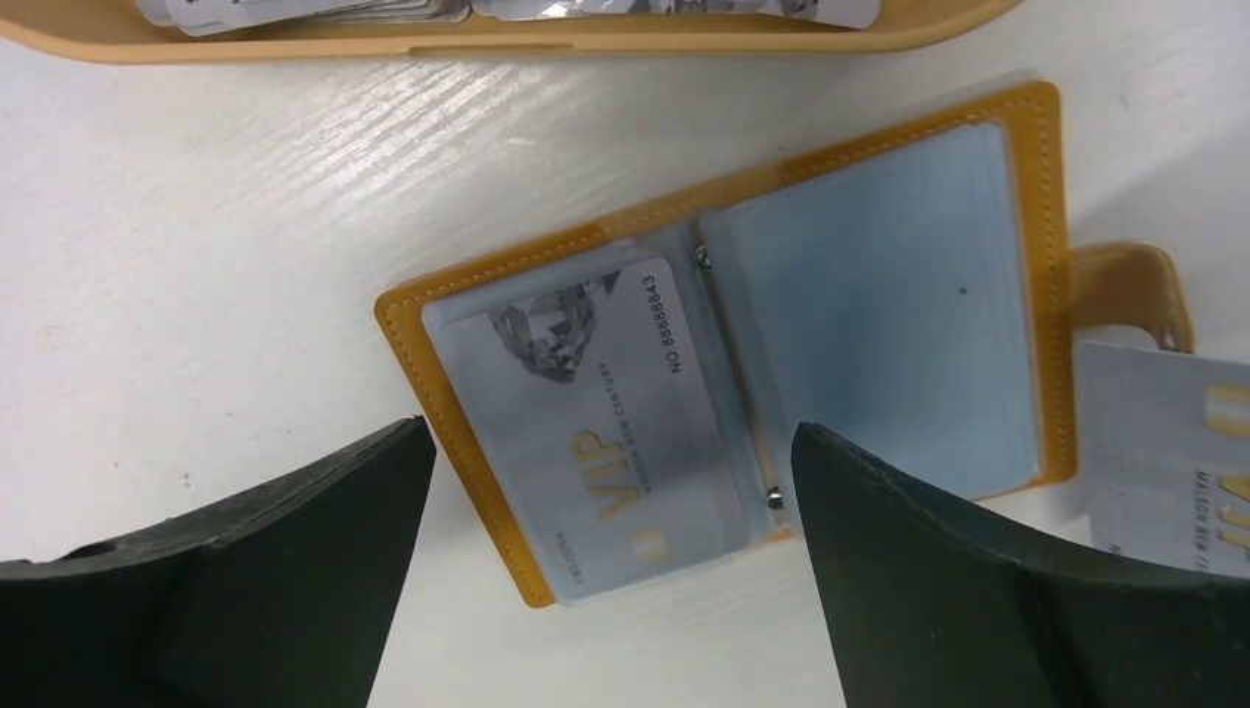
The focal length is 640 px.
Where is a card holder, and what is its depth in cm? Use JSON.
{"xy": [835, 288], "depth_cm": 14.4}
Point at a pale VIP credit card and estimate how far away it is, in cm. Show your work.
Position in the image: (571, 360)
Edges: (489, 457), (706, 388)
Span in pixels = √((706 − 489)² + (457 − 388)²) = 228 px
Actual span ≈ 5.8 cm
Depth = focal length × actual span ÷ span in pixels = 640 × 5.8 ÷ 228 = 16.3 cm
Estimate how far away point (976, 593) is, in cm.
7.0
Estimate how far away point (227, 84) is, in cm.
13.8
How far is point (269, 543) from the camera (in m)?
0.08
